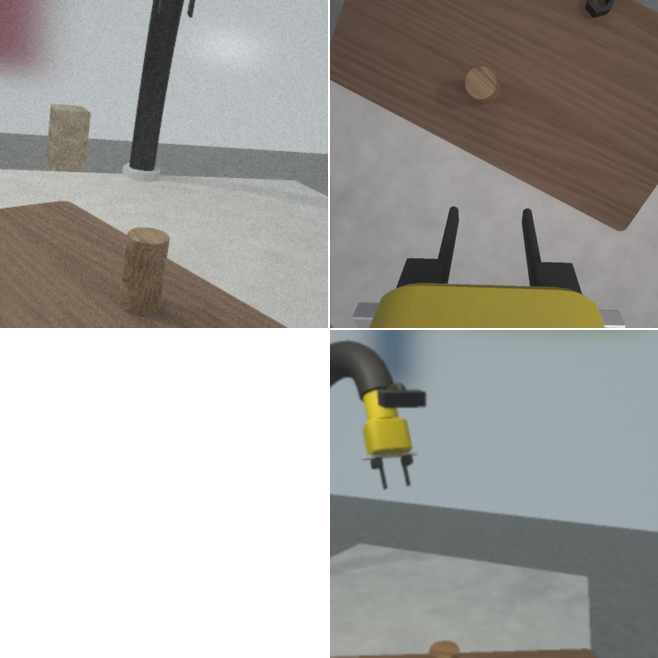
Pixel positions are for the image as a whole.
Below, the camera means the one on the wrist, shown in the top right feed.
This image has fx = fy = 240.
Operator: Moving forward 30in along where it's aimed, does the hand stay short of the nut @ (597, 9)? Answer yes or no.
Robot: no
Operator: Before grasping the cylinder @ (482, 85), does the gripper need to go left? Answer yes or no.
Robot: yes
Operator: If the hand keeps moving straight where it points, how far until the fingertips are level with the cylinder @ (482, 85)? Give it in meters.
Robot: The approach depth from the fingertips to the cylinder @ (482, 85) is about 0.277m.
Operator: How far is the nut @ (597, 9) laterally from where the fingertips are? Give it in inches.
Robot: Seen from the wrist camera, the nut @ (597, 9) is offset from the fingertips by 6.6in right.
